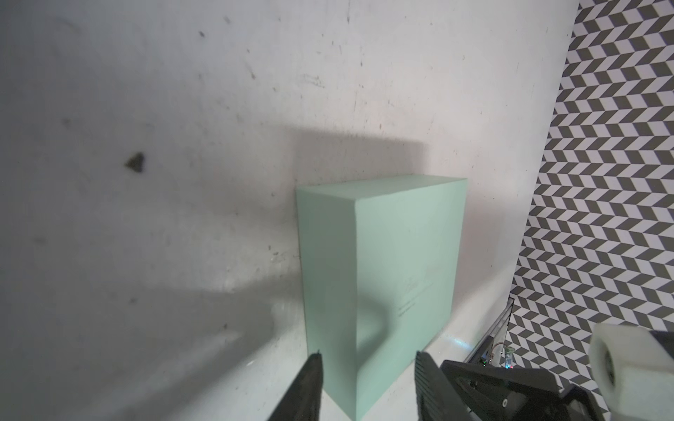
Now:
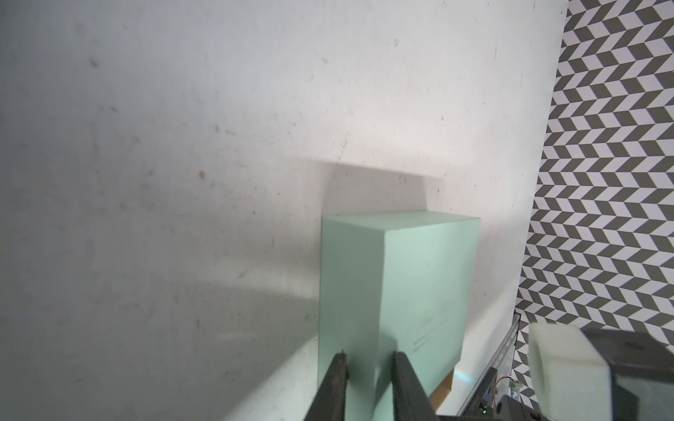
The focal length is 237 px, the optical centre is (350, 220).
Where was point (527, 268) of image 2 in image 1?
[521, 258]
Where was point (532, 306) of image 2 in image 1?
[525, 292]
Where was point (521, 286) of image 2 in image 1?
[516, 274]
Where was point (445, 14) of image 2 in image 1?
[487, 37]
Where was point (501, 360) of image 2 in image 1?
[497, 332]
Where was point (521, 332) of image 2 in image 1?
[514, 314]
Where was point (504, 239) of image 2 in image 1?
[507, 223]
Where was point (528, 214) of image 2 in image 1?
[527, 209]
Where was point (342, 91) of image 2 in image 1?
[431, 85]
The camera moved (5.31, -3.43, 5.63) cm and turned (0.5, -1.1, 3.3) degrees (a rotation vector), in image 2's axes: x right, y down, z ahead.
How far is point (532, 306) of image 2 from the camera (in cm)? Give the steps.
In image 1: (525, 292)
Lens distortion: small
Without the rotation = (525, 292) rotated by (-0.5, 1.1, -3.3) degrees = (537, 285)
Parallax in y = 285 - 306 = -21 px
Pixels from centre = 285 - 220 = 65 px
Depth = (focal length * move down - pixels from centre * move ahead) / parallax = (237 * (-3.43) - 65 * 5.63) / (-21) = (-812.91 - 365.95) / (-21) = -1178.86 / (-21) = 56.1 cm
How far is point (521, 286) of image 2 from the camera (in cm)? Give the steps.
In image 1: (516, 274)
Lens distortion: small
Without the rotation = (516, 274) rotated by (-0.5, 1.1, -3.3) degrees = (526, 267)
Parallax in y = 267 - 286 = -19 px
Pixels from centre = 267 - 220 = 47 px
Depth = (focal length * move down - pixels from centre * move ahead) / parallax = (237 * (-3.43) - 47 * 5.63) / (-19) = (-812.91 - 264.61) / (-19) = -1077.52 / (-19) = 56.7 cm
